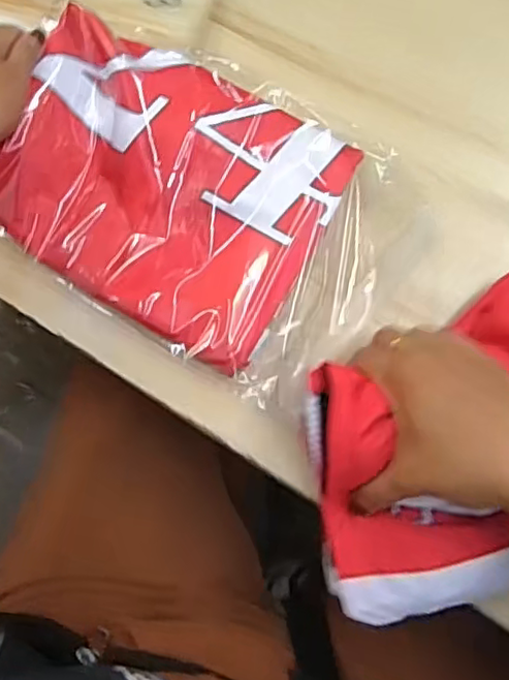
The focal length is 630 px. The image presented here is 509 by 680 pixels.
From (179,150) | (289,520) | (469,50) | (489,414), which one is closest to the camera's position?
(489,414)

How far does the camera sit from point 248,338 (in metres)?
0.429

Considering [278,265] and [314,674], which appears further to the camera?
[314,674]

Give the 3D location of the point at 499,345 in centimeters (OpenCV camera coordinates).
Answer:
(14.8, 0.0, 41.1)

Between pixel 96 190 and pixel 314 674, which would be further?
pixel 314 674

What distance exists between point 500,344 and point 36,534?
13.90 inches

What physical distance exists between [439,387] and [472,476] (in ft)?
0.148

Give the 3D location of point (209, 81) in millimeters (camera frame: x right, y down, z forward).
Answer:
(-33, -188, 430)

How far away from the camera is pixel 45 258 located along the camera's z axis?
44.0 centimetres

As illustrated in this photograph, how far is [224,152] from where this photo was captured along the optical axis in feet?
1.404

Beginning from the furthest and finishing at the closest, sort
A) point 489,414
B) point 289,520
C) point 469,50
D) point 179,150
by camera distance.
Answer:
point 289,520 → point 469,50 → point 179,150 → point 489,414

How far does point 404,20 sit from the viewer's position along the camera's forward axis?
49.7cm

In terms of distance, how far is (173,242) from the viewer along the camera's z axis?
0.426 metres

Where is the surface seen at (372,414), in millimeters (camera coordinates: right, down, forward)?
(64, 39, 374)

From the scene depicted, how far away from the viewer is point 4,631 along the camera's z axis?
0.382 meters

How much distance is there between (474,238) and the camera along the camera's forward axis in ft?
1.534

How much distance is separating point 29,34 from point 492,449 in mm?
392

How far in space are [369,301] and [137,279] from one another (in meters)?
0.156

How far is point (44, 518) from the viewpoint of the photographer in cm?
48.8

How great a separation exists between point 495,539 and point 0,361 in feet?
2.840

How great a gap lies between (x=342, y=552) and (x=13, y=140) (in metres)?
0.337

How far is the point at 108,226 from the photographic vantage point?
0.435 meters
